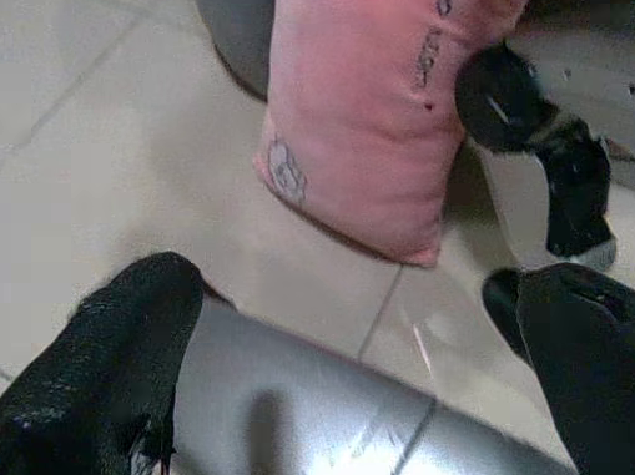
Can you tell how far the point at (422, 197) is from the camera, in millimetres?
572 millimetres from the camera.
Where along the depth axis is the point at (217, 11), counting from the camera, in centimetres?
That's 68.5 centimetres.
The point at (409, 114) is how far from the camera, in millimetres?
Looks like 491 millimetres.
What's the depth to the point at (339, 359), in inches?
Its depth is about 6.8 inches.
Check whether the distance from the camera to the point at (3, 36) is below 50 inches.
yes
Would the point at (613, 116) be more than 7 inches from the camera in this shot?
yes
